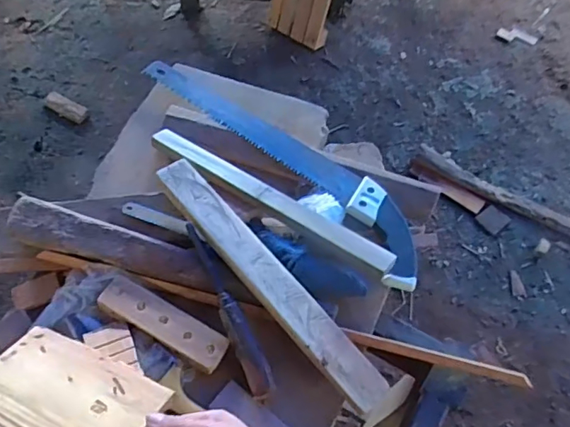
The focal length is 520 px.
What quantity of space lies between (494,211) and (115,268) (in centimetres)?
124.7

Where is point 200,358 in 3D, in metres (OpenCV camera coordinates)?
(-0.099, 0.169, 0.609)

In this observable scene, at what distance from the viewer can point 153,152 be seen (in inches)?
30.30

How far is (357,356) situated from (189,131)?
0.40 meters

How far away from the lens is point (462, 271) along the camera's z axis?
1457 millimetres

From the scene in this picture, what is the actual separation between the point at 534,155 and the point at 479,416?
2.841 ft

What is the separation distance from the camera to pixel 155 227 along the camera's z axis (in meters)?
0.70

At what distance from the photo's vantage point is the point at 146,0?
6.653 ft

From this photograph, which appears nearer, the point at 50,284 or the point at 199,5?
the point at 50,284

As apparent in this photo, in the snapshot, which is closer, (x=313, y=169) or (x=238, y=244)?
(x=238, y=244)

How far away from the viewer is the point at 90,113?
167.1cm

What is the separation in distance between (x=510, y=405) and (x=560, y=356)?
20.2 centimetres

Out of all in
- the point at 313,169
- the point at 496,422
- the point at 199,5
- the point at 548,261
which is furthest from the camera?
the point at 199,5

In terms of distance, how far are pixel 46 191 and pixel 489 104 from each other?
1.48m

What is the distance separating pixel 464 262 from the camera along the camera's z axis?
1472 mm

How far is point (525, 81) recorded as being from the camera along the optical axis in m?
1.88

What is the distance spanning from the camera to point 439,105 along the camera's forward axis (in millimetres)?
1808

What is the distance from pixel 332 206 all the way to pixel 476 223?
983 mm

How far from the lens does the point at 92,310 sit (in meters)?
0.65

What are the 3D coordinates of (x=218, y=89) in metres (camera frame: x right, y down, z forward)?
(-0.108, -0.200, 0.841)

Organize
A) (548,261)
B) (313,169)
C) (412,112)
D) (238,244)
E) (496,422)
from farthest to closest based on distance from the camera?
(412,112) > (548,261) > (496,422) > (313,169) > (238,244)

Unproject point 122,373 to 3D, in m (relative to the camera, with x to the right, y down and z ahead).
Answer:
(-0.170, 0.168, 0.548)

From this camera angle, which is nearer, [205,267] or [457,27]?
[205,267]
